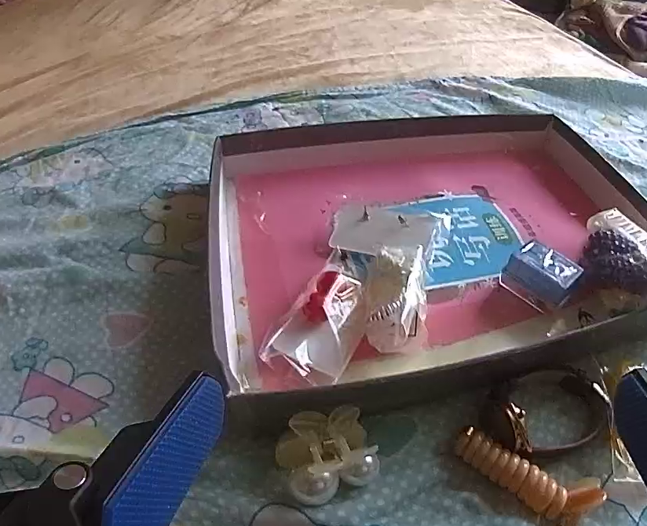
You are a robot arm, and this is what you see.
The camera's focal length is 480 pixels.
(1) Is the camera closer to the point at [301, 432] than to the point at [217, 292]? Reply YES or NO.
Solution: YES
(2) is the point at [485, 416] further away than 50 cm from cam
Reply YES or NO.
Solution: NO
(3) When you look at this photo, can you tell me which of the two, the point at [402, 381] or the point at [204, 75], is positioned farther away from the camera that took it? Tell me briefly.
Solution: Farther: the point at [204, 75]
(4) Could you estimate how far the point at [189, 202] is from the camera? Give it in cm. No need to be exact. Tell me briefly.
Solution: Estimated at 35 cm.
